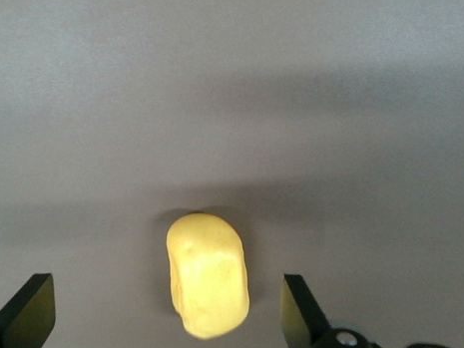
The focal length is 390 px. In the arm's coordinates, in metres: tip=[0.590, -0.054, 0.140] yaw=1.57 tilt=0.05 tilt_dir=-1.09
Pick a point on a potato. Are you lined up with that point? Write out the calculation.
Potato: pixel (209, 276)
Where the gripper would land: (181, 243)
Error right in the image ≈ 0.016 m
Error up in the image ≈ -0.019 m
Image right, in the arm's axes = (cos(yaw), sin(yaw)) = (cos(1.57), sin(1.57)) = (0.001, 1.000)
Image up, in the arm's axes = (-sin(yaw), cos(yaw)) = (-1.000, 0.001)
Move = error right × image right + error up × image up = 0.016 × (0.001, 1.000) + (-0.019) × (-1.000, 0.001) = (0.019, 0.016) m
Goal = tip + move = (0.590, -0.054) + (0.019, 0.016) = (0.609, -0.038) m
Distance to move = √(0.019² + 0.016²) = 0.025 m
Lined up (within 0.02 m)? 0.025 ≥ 0.02, so no
